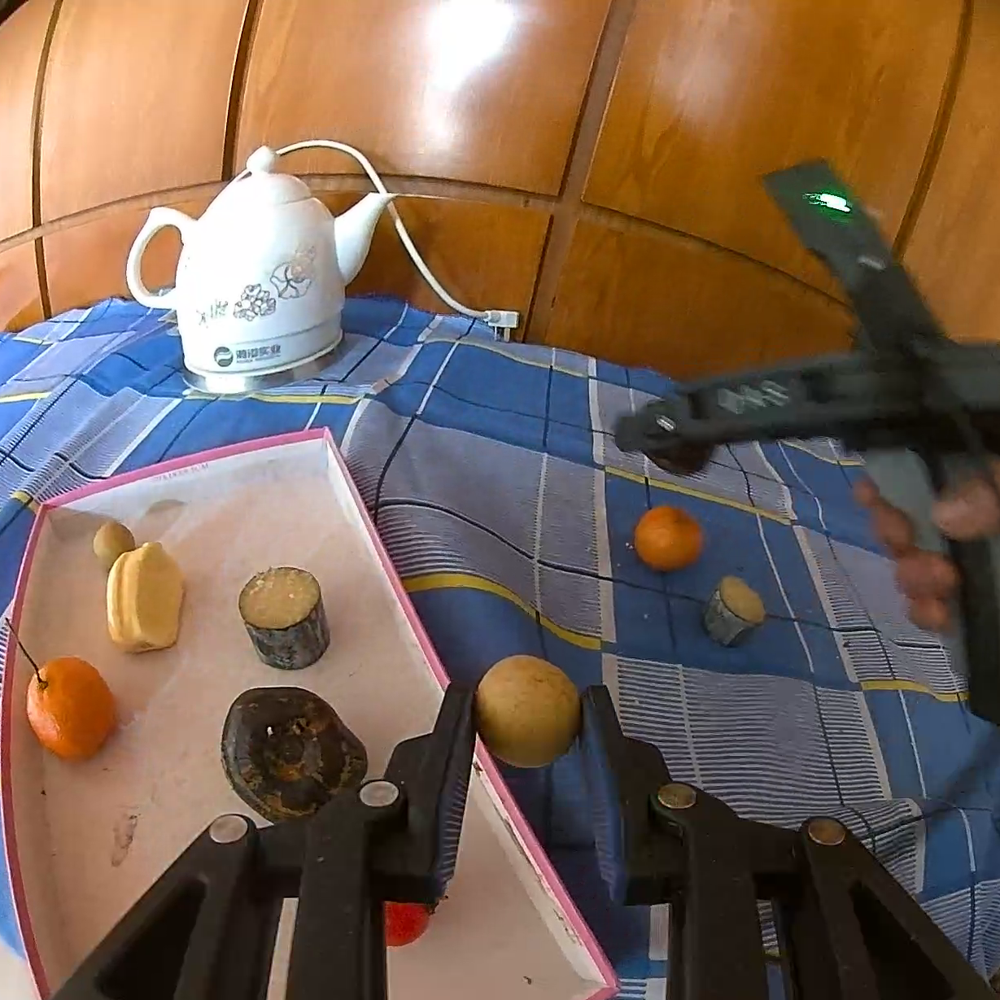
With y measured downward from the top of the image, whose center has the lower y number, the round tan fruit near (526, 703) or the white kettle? The white kettle
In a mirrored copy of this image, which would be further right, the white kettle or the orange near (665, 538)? The white kettle
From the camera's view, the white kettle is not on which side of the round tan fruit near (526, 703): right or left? Right
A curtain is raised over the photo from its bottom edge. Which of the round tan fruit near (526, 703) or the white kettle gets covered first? The round tan fruit
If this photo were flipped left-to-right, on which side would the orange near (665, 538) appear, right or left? Left
